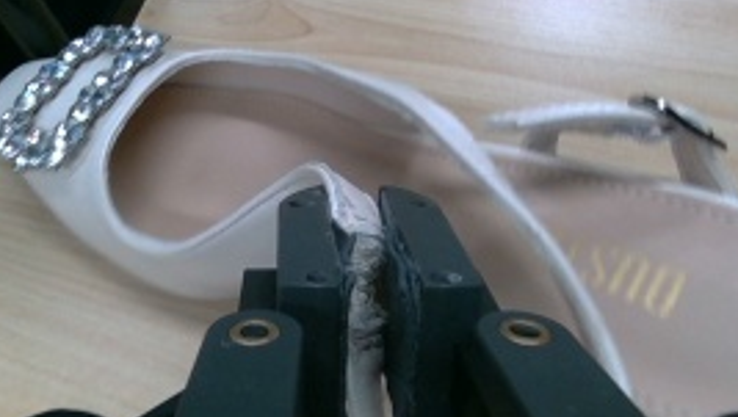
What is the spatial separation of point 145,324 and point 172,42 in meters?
0.113

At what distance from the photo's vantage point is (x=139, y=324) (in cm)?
18.1

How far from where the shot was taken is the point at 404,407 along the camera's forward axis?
8.3 centimetres

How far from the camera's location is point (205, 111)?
0.199 meters

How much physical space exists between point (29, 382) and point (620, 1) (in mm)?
242

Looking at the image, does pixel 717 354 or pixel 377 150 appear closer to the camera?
pixel 717 354

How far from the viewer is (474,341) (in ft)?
0.247

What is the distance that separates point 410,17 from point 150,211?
121 mm

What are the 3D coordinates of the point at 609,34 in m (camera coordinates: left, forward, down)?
(-0.085, 0.225, -0.062)

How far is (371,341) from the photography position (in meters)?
0.094

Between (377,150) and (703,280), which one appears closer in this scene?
(703,280)

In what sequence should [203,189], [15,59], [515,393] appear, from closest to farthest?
1. [515,393]
2. [203,189]
3. [15,59]

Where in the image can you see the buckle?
(73, 89)

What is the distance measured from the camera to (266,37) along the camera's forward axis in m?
0.229

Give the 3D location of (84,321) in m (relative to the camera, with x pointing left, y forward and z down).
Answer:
(0.090, 0.182, 0.036)

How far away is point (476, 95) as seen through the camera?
0.215 meters

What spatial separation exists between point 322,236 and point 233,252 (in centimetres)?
6.4

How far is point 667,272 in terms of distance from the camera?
17.3cm
